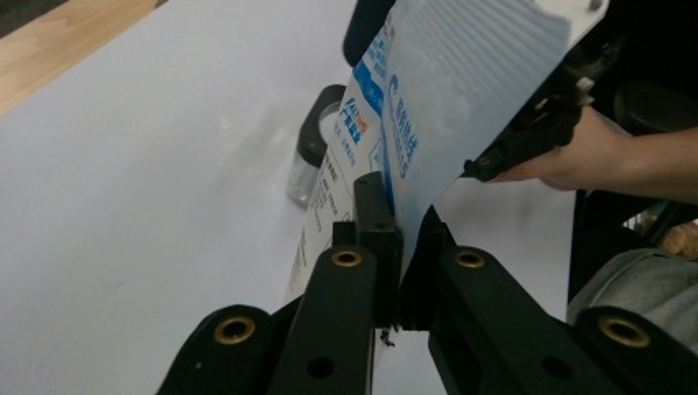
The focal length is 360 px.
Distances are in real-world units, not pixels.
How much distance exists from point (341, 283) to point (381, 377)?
0.749 feet

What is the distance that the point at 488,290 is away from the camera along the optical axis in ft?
0.211

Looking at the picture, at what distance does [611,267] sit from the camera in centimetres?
41.8

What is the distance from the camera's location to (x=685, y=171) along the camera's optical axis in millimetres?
285

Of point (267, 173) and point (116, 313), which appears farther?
point (267, 173)

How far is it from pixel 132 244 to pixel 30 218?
7.1cm

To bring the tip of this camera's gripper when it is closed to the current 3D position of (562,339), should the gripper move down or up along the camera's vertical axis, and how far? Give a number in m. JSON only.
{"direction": "down", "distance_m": 0.019}

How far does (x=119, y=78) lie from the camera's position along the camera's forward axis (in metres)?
0.327

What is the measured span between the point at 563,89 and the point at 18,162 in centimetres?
38.0

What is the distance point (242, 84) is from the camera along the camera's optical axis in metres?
0.360

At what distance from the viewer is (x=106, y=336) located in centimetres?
23.1

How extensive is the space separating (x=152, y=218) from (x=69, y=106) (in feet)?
0.425

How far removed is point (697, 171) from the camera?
28.6cm

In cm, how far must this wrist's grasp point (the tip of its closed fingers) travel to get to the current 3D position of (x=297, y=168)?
18.2

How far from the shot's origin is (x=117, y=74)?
1.077 feet

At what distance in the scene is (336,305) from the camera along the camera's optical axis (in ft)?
0.204

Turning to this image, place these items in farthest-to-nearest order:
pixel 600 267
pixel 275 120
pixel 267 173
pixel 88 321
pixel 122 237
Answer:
pixel 600 267, pixel 275 120, pixel 267 173, pixel 122 237, pixel 88 321

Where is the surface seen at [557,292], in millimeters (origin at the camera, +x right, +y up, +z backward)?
(199, -90, -339)

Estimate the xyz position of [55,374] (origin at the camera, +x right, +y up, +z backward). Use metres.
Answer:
(-0.179, -0.107, -0.216)

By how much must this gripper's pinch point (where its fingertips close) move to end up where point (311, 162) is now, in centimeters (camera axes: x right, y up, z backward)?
(-3.6, 2.7, -13.9)

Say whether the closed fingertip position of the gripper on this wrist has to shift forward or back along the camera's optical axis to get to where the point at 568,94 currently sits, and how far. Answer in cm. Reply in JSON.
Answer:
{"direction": "forward", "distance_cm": 8.9}

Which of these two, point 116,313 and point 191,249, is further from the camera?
point 191,249

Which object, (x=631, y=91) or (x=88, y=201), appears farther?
(x=631, y=91)

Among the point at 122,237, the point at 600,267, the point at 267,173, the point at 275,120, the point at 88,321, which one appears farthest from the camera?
the point at 600,267

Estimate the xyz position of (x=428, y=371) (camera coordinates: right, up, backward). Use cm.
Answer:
(6.1, -13.3, -27.3)

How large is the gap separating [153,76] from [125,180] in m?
0.115

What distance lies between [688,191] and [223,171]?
39.7 cm
